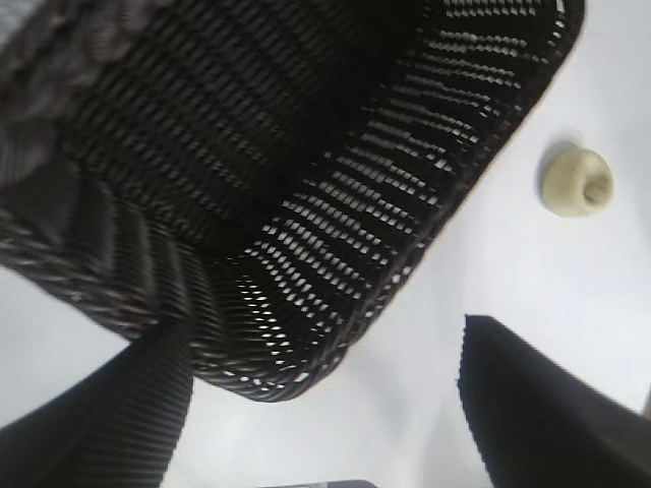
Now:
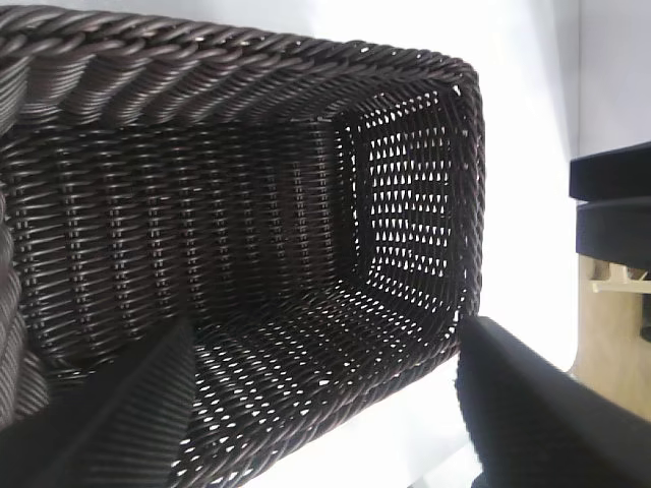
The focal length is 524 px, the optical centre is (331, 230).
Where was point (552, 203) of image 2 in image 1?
out of view
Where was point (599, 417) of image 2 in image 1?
on the gripper
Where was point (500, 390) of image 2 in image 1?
on the gripper
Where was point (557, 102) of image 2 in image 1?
out of view
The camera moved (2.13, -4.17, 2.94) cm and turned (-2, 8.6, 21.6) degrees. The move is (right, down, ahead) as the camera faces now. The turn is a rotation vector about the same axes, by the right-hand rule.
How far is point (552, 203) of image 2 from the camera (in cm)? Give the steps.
Match in image 1: out of view, so can't triangulate
Estimated depth ≈ 62.9 cm
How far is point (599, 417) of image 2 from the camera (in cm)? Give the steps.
Match in image 1: it moves with the camera, so can't triangulate
Estimated depth ≈ 8.3 cm
